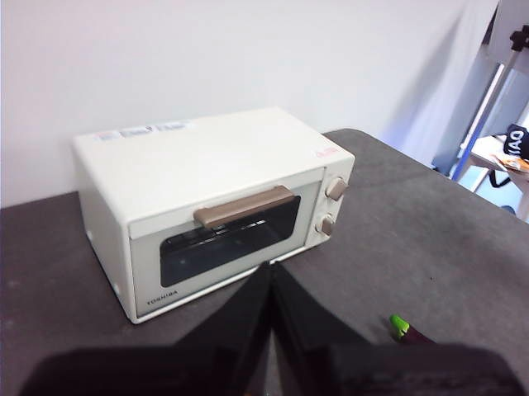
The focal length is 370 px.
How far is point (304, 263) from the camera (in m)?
0.668
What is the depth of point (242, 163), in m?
0.520
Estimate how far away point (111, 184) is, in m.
0.440
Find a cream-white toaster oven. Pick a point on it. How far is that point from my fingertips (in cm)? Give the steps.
Where the fingertips would meet: at (273, 288), depth ≈ 12.3 cm
Cream-white toaster oven: at (193, 201), depth ≈ 43.5 cm
Ahead = object depth - fingertip depth = 43.5 - 12.3 = 31.2 cm
Right of the fingertips ≈ -9.0 cm
Down from the fingertips ≈ -2.6 cm
Distance = sqrt(ahead^2 + right^2 + down^2) = sqrt(31.2^2 + (-9.0)^2 + (-2.6)^2) = 32.6 cm
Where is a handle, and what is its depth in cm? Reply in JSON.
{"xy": [213, 216], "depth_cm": 43.6}
